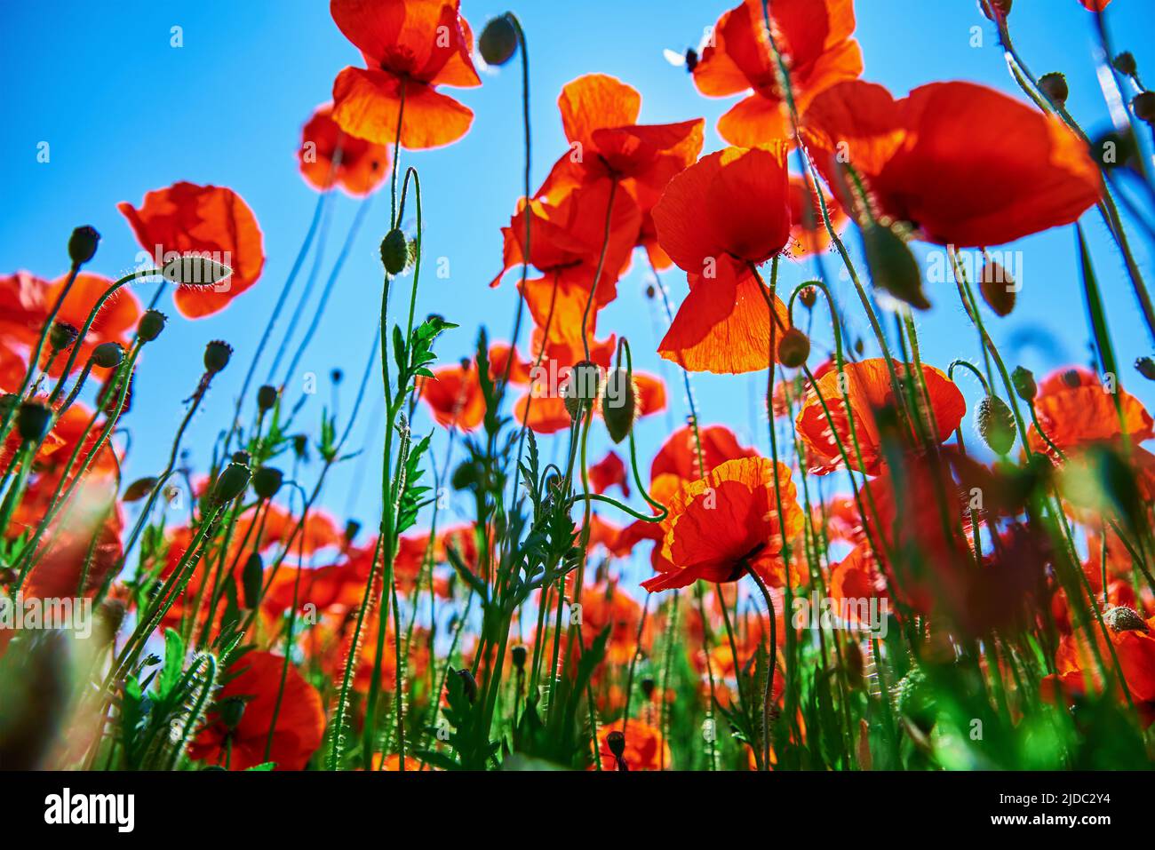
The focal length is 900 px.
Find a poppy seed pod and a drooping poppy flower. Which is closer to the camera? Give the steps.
Poppy seed pod: at (893, 266), depth: about 17.1 cm
Drooping poppy flower: at (955, 161), depth: about 20.7 cm
Compare the depths: 17.1 < 20.7
Closer: poppy seed pod
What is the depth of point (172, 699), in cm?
20.2
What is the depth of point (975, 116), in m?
0.202
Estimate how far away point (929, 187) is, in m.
0.217
